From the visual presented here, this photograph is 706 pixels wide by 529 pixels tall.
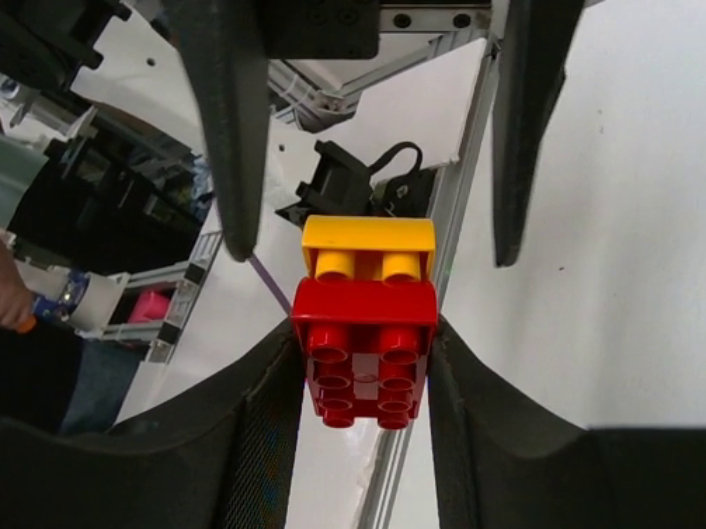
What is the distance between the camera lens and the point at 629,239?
0.410 m

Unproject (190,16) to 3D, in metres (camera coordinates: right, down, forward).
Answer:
(-0.039, -0.060, 0.134)

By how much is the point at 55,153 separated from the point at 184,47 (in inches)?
97.99

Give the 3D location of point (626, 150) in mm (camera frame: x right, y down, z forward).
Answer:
(232, -96, 448)

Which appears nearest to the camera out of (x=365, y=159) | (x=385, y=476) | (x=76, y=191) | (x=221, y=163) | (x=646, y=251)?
(x=221, y=163)

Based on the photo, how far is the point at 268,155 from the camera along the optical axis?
18.89 inches

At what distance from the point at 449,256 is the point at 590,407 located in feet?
0.701

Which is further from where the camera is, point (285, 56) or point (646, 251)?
point (646, 251)

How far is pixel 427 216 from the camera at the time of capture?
59.4 cm

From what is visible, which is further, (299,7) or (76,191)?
(76,191)

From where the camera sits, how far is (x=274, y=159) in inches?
18.96

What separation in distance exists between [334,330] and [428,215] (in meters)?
0.485

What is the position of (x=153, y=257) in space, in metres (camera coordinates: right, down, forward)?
(-0.824, -0.029, 2.340)

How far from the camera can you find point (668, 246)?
38.4cm

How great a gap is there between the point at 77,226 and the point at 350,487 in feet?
6.439

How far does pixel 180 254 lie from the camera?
2409 millimetres

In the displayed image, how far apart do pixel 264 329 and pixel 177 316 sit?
0.262 m

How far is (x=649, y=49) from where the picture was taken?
482 millimetres

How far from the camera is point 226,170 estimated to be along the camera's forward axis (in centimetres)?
14.6

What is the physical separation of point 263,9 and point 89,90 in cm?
30.3

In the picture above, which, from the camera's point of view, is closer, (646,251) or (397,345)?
(397,345)

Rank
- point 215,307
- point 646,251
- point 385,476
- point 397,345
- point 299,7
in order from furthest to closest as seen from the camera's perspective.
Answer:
point 215,307 → point 385,476 → point 646,251 → point 299,7 → point 397,345

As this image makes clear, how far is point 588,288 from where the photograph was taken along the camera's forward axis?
1.366 feet
